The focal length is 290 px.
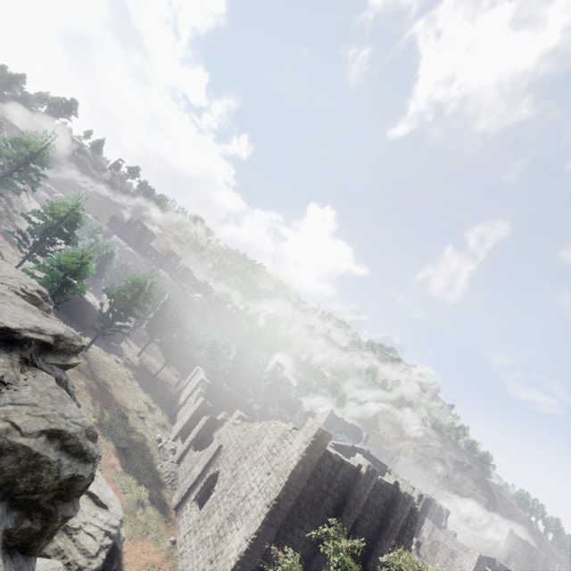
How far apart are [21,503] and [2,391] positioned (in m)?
2.23

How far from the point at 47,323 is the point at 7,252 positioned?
38735 mm

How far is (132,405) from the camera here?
104ft

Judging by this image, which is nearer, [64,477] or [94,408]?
[64,477]

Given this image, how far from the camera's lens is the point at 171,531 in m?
21.2

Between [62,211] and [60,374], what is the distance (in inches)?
1247

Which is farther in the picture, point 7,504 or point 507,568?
point 507,568

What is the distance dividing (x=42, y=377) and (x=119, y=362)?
36.3 m

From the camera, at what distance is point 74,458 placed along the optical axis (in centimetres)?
643

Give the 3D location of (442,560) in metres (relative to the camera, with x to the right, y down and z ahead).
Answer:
(19.18, 33.71, 34.97)

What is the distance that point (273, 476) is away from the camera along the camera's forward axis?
695 inches

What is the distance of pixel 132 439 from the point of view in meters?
26.7

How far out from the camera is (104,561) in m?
14.5

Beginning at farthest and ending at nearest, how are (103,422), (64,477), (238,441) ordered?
(103,422), (238,441), (64,477)

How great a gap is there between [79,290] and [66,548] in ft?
62.8

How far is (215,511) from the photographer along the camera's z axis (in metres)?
19.9

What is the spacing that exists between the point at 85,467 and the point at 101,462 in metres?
19.5

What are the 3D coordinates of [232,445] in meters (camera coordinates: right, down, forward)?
(-4.40, 13.26, 23.64)

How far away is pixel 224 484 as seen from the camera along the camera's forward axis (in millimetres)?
21250

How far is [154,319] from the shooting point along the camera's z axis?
163 feet

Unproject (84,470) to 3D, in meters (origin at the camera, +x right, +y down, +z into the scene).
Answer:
(-4.55, 4.19, 6.46)

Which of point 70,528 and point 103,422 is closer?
point 70,528

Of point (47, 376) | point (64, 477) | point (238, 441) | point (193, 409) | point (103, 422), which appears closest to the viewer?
point (64, 477)
